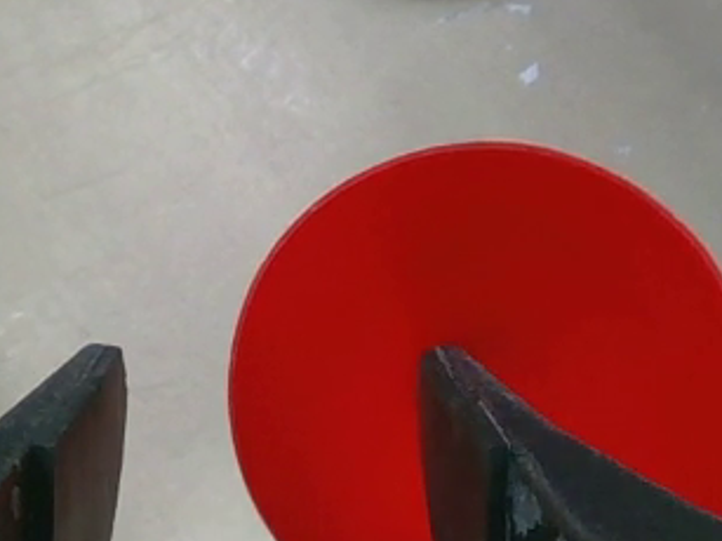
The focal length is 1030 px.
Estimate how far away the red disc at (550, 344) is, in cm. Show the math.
Physical size: about 8.1 cm
Opposite edges: (248, 487), (716, 266)
Size in the image = sqrt((716 - 248)^2 + (487 - 266)^2) = 518 px
Depth = focal length * physical size / size in the image = 1030 * 8.1 / 518 = 16.1 cm
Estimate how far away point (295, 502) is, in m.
0.167
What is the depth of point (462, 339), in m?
0.166
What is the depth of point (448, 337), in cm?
16.7
